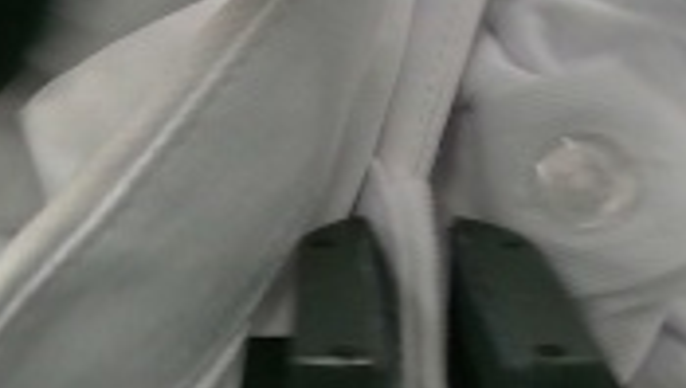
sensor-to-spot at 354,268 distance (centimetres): 10
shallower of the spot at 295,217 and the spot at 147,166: spot at 147,166
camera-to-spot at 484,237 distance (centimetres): 11
